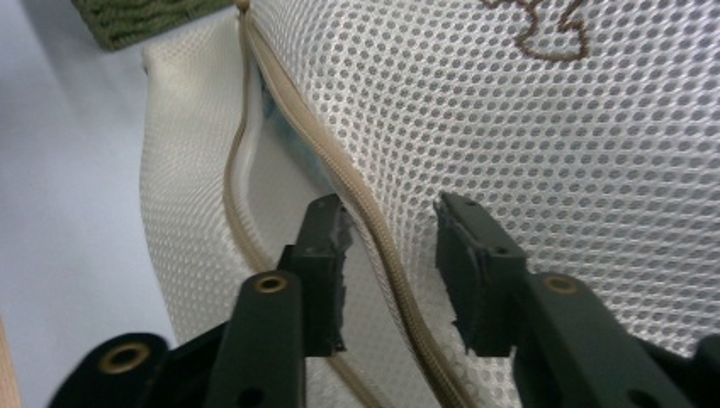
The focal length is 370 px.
estimated 3D distance, pixel (369, 220) to pixel (121, 218) = 164 millimetres.
pixel (461, 75) depth value = 135 millimetres.
lens-to-pixel (464, 243) distance = 83 millimetres.
additional distance pixel (420, 89) beyond pixel (369, 220) = 35 millimetres.
